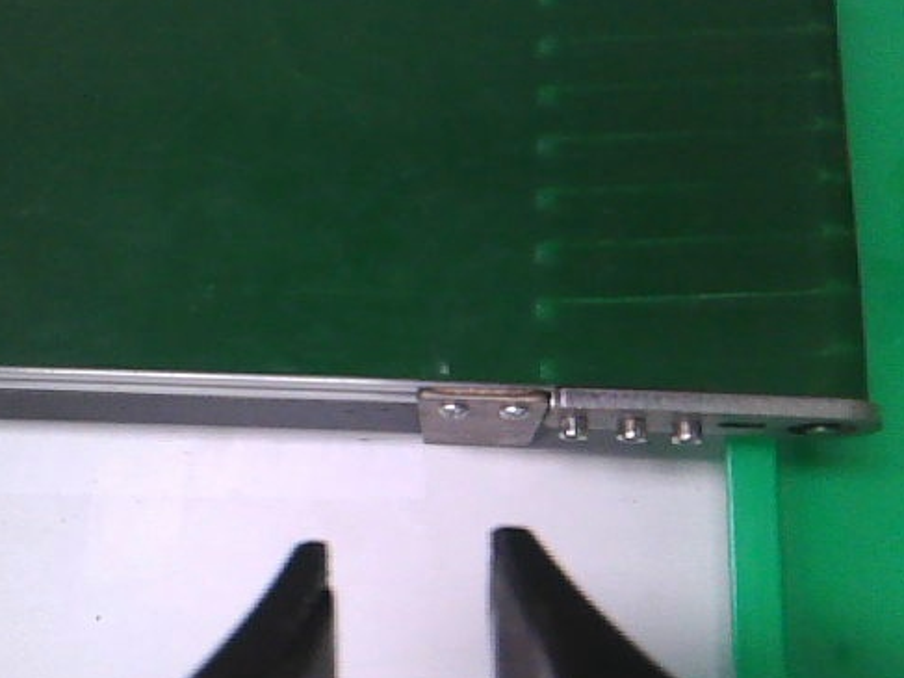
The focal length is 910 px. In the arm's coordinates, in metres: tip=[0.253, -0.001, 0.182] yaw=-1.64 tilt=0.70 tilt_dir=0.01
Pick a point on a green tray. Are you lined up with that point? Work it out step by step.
Green tray: pixel (869, 535)
Where the gripper would land if lowered vertically: (458, 642)
Gap right in the picture ≈ 0.122 m
Gap up in the picture ≈ 0.027 m
Picture right, in the arm's axes = (cos(yaw), sin(yaw)) = (cos(-1.64), sin(-1.64)) = (-0.069, -0.998)
Picture up, in the arm's axes = (-sin(yaw), cos(yaw)) = (0.998, -0.069)
Move = gap right × picture right + gap up × picture up = 0.122 × (-0.069, -0.998) + 0.027 × (0.998, -0.069) = (0.019, -0.124) m
Target = tip + move = (0.253, -0.001) + (0.019, -0.124) = (0.272, -0.125) m
Length of the move = √(0.019² + (-0.124)²) = 0.125 m
Lined up (within 0.02 m)? 0.125 ≥ 0.02, so no
